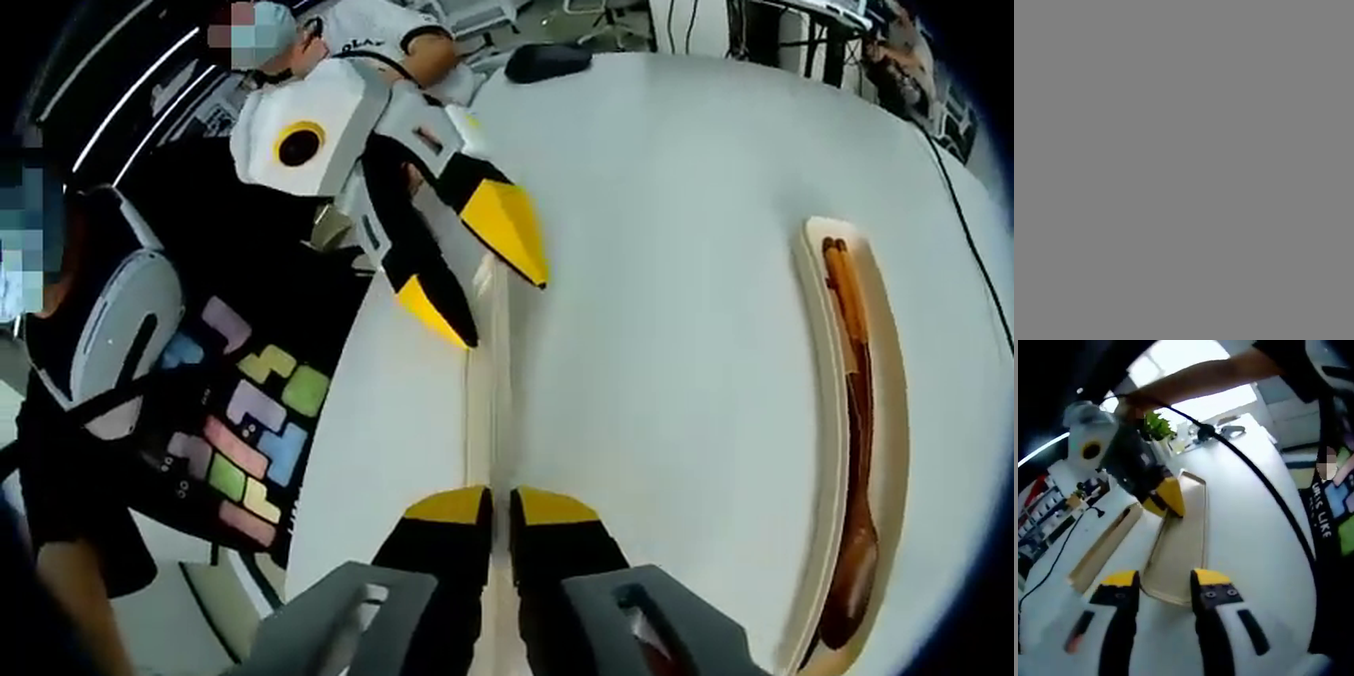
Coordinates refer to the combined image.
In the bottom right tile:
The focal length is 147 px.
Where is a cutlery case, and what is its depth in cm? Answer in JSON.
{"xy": [1181, 550], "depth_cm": 14.5}
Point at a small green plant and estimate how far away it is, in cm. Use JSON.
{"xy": [1158, 427], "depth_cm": 90.5}
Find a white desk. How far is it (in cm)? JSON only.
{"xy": [1246, 543], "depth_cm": 12.7}
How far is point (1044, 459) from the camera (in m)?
3.252
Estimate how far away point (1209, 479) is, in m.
0.304
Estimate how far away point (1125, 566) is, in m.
0.197
